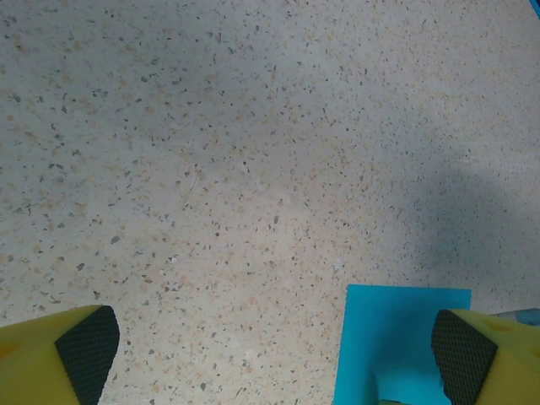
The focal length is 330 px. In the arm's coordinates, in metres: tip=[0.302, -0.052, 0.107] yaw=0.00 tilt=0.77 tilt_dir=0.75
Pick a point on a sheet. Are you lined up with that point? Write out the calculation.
Sheet: at (396, 337)
Spot straight below the gripper: (169, 269)
Gap right in the image ≈ 0.194 m
Gap up in the image ≈ -0.078 m
Image right, in the arm's axes = (cos(yaw), sin(yaw)) = (cos(0.00), sin(0.00)) = (1.000, 0.000)
Image up, in the arm's axes = (-sin(yaw), cos(yaw)) = (0.000, 1.000)
Move = gap right × image right + gap up × image up = 0.194 × (1.000, 0.000) + (-0.078) × (0.000, 1.000) = (0.194, -0.078) m
New position = tip + move = (0.302, -0.052) + (0.194, -0.078) = (0.496, -0.130) m
Length of the move = √(0.194² + (-0.078)²) = 0.209 m
Lined up (within 0.02 m)? 0.209 ≥ 0.02, so no
